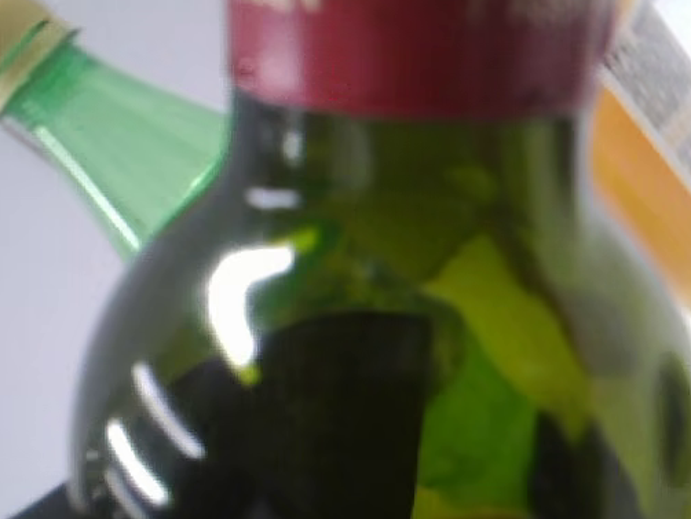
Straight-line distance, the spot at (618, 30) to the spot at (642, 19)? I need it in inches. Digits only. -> 0.3
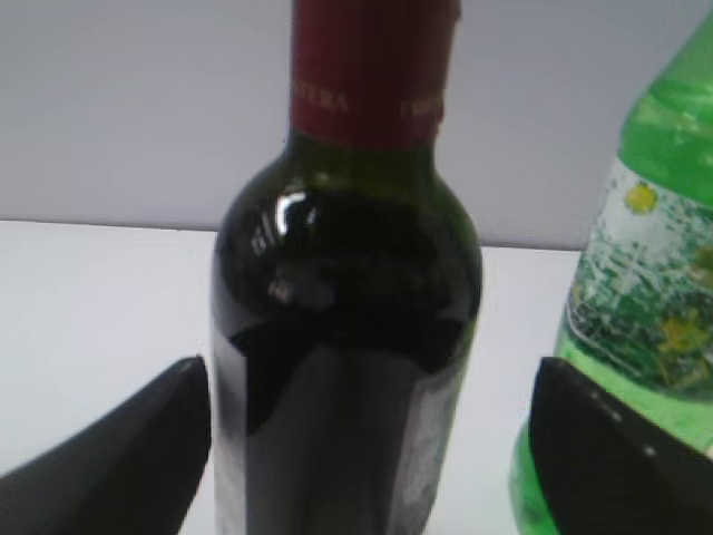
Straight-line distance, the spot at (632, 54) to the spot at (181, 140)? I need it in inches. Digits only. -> 12.1
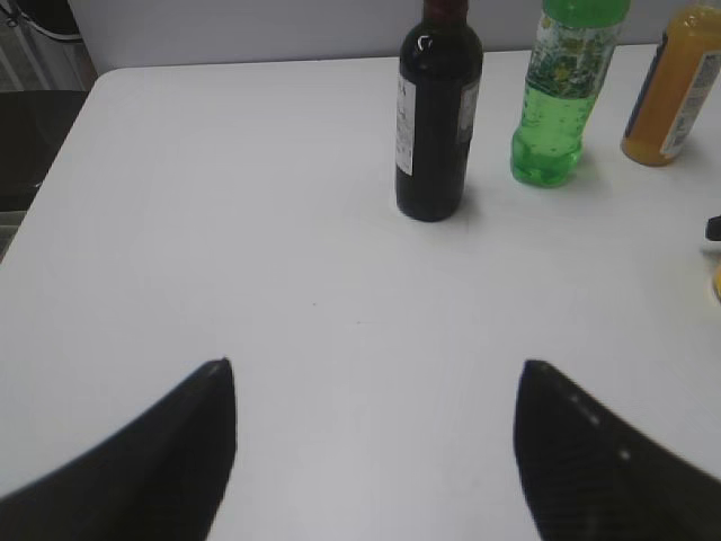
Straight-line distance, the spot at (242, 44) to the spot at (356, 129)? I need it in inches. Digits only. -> 7.5
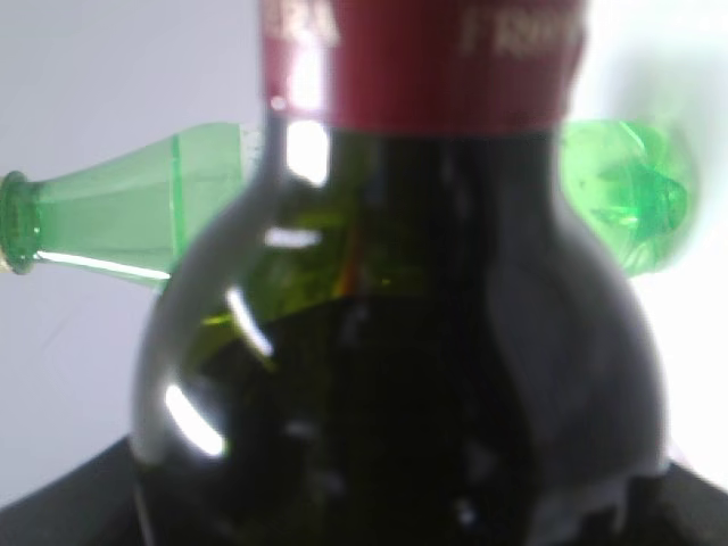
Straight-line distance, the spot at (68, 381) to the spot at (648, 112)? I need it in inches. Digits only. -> 17.5
